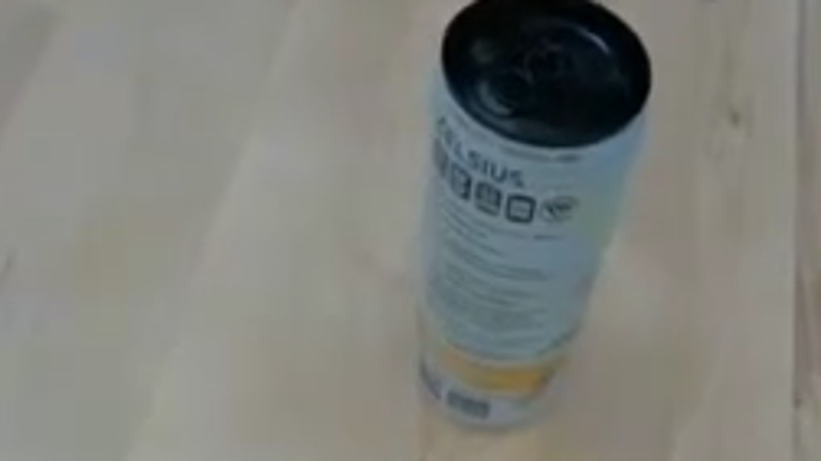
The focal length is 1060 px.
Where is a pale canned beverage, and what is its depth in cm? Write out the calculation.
Position in the image: (541, 60)
Edge pixels: (431, 192), (611, 225)
Size in the image = √((611 − 431)² + (225 − 192)²) = 183 px
Actual size ≈ 5.0 cm
Depth = focal length × actual size ÷ size in the image = 1060 × 5.0 ÷ 183 = 29.0 cm
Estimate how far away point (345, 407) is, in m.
0.385
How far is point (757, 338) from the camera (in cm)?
42.7
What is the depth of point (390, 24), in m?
0.481
